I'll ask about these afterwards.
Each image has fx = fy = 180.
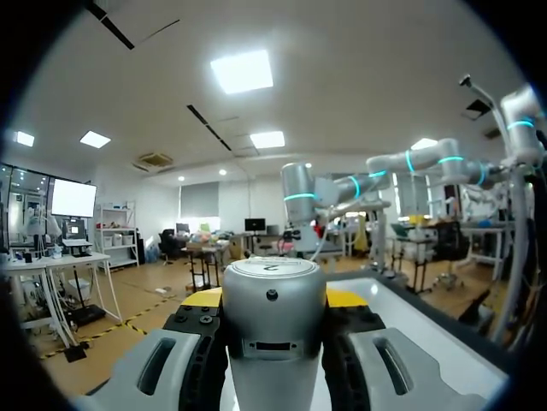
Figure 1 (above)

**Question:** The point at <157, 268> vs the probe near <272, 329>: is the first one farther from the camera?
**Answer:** Yes

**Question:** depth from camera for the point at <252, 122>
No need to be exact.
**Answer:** Approx. 267 cm

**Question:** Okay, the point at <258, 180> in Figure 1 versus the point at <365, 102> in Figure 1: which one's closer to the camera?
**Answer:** The point at <365, 102> in Figure 1

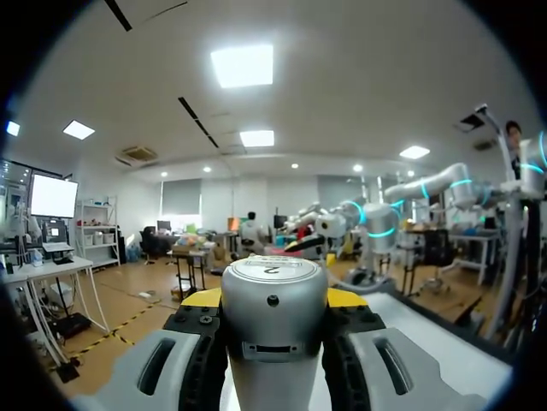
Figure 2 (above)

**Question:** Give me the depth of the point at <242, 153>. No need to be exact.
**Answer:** Approx. 391 cm

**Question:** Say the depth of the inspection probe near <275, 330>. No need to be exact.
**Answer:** Approx. 7 cm

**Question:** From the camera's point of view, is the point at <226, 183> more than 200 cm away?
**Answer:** Yes

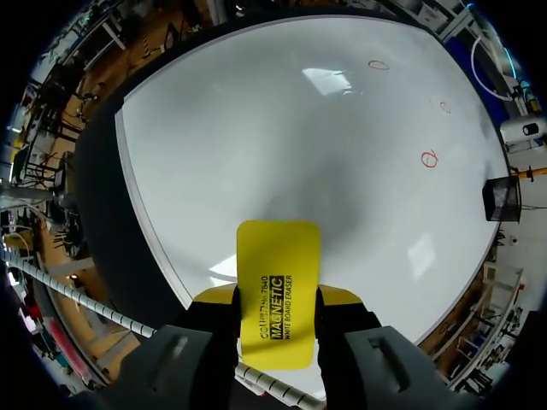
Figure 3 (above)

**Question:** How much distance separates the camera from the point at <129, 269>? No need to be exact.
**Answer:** Approx. 16 cm

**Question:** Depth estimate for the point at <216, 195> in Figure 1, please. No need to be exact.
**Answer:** Approx. 510 cm

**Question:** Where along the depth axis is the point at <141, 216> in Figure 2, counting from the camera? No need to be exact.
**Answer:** Approx. 435 cm

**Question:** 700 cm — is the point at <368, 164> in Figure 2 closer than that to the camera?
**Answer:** Yes

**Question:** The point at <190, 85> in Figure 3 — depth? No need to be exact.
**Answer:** Approx. 17 cm

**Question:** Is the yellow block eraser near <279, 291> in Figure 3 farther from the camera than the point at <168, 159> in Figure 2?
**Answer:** No

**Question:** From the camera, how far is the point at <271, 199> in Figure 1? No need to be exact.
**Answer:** Approx. 496 cm

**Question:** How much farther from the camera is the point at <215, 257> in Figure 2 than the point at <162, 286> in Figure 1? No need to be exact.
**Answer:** 94 cm

